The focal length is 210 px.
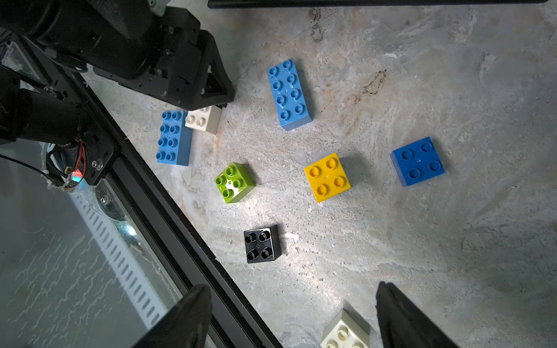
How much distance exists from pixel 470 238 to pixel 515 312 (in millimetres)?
62

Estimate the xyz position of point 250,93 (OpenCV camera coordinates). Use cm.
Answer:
(-3.2, -8.8, 25.1)

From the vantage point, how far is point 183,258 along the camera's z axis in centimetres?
27.1

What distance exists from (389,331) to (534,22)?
26.0 centimetres

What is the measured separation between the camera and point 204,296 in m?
0.098

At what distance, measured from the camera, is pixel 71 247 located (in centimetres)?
34.1

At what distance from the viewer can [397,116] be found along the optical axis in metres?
0.198

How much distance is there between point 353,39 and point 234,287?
0.930ft

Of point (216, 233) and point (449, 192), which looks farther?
point (216, 233)

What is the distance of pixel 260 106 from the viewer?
24.6cm

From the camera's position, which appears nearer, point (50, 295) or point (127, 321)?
point (127, 321)

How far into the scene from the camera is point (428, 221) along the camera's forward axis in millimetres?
186

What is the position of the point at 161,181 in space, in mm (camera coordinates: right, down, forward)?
(-153, 9, 290)

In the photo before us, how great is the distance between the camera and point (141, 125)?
30.6 cm

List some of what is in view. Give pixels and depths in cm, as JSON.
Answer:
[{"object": "dark blue brick", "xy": [417, 160], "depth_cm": 17.5}, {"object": "lime-green", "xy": [234, 182], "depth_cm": 23.1}]

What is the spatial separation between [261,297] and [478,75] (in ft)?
0.955

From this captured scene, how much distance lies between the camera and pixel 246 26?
0.839 feet
